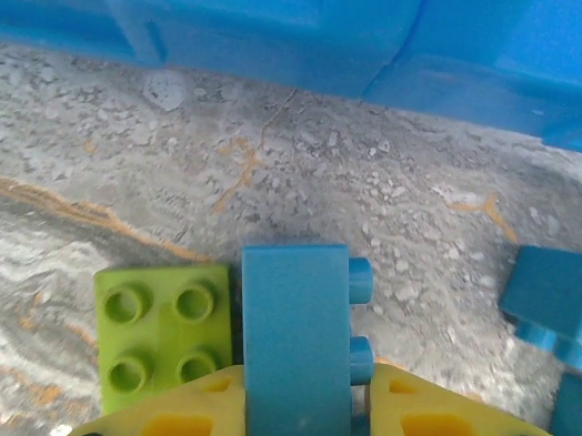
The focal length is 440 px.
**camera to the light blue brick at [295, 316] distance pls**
approx. 8.5 centimetres

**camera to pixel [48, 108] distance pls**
approx. 11.1 centimetres

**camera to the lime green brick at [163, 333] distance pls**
approx. 10.3 centimetres

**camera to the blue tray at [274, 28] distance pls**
approx. 6.4 centimetres

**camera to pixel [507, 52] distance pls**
approx. 6.1 centimetres

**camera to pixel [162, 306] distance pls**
approx. 10.3 centimetres

